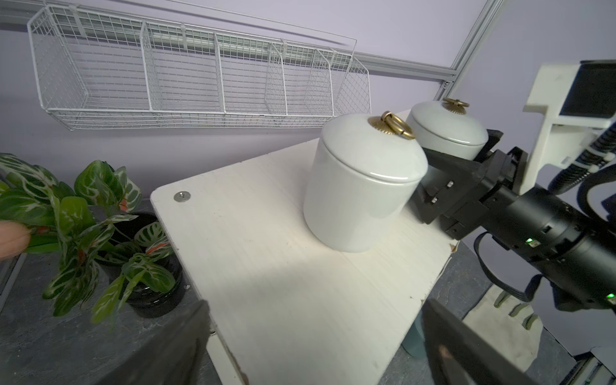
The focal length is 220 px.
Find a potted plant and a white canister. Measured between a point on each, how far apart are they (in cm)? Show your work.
Potted plant: at (123, 242), depth ≈ 34.1 cm
White canister: at (371, 163), depth ≈ 12.5 cm
Gap across the image ≈ 34.4 cm
Depth gap = 34.1 - 12.5 = 21.6 cm
Total distance = sqrt(gap across the image^2 + depth gap^2) = sqrt(34.4^2 + 21.6^2) = 40.6 cm
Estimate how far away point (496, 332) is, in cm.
52.7
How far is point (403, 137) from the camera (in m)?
0.135
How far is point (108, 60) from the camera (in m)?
0.391
